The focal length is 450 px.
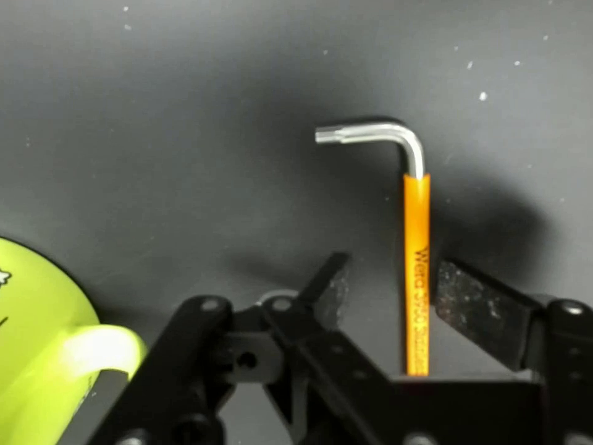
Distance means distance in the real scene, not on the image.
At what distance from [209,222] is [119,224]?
0.106ft

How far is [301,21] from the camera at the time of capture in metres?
0.13

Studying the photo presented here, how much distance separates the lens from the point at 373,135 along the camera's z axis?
0.470ft

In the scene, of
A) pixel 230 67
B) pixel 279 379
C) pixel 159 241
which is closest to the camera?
pixel 279 379

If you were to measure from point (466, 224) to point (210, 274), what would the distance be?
93 mm

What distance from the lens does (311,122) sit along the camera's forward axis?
0.14 metres

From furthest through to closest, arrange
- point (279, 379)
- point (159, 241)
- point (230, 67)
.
point (159, 241), point (230, 67), point (279, 379)

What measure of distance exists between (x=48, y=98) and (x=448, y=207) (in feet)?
0.44

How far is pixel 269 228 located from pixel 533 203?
91 mm

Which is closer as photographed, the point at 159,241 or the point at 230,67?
the point at 230,67

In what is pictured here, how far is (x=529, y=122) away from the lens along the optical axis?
14.0cm

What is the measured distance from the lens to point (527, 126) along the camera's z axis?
14.1 centimetres

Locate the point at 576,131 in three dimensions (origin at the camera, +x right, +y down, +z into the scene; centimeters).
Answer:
(8.8, -2.9, 14.1)

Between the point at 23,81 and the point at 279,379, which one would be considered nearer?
the point at 279,379

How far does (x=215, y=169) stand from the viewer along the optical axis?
0.502 ft

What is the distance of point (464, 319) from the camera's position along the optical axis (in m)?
0.14

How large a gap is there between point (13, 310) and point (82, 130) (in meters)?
0.06

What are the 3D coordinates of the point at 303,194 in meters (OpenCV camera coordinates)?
(0.003, -0.010, 0.154)

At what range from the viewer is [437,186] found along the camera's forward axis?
0.15 metres

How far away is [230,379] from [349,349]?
0.084 ft

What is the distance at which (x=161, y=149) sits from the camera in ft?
0.50

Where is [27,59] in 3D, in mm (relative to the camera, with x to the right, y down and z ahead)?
(-83, -50, 143)
